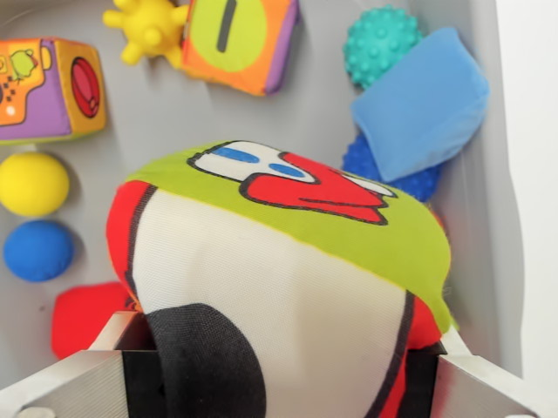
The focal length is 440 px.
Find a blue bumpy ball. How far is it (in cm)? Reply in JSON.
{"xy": [384, 34], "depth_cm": 36.0}
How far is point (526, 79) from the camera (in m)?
0.401
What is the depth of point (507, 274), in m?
0.366
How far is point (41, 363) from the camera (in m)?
0.475
